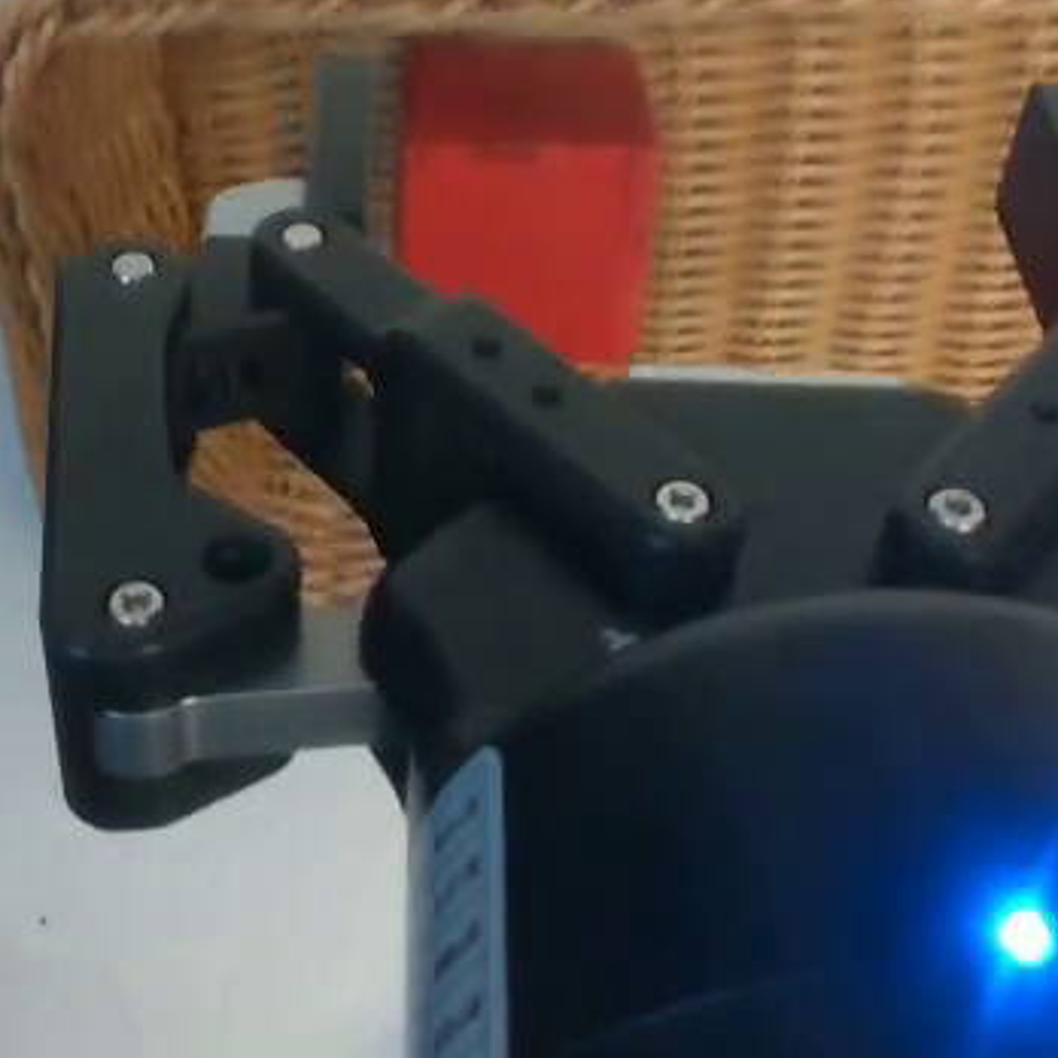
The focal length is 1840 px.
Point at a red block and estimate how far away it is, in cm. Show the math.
Position in the image: (527, 208)
Edge pixels: (400, 195), (656, 205)
Span in pixels = sqrt((656 - 400)**2 + (205 - 195)**2) = 256 px
True span ~ 4.9 cm
Depth = focal length * true span / span in pixels = 1840 * 4.9 / 256 = 35.2 cm
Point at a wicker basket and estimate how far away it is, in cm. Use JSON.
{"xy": [837, 71], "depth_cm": 39.8}
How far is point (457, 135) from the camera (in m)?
0.35
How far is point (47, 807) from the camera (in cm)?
56.8
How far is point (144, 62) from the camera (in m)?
0.39
